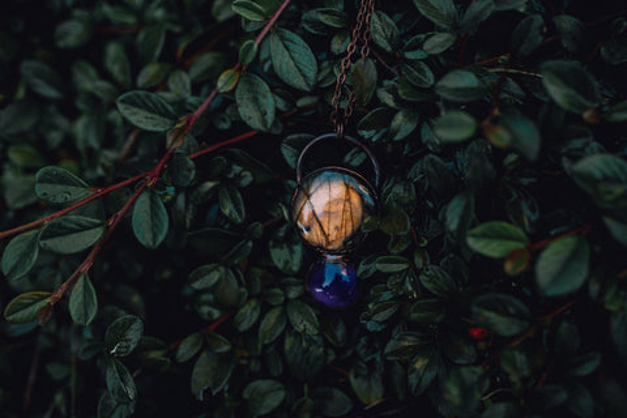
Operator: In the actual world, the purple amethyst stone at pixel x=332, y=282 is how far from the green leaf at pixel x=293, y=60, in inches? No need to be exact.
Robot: Approximately 3 inches.
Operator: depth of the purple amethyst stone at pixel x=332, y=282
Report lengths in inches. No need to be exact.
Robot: Estimated at 6 inches.
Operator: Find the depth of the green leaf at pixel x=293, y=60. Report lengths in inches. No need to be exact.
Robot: The depth is 6 inches.
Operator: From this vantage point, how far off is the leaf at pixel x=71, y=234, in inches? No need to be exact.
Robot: Estimated at 6 inches.
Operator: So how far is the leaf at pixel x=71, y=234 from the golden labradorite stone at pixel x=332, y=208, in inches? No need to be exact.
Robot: I'd say 3 inches.
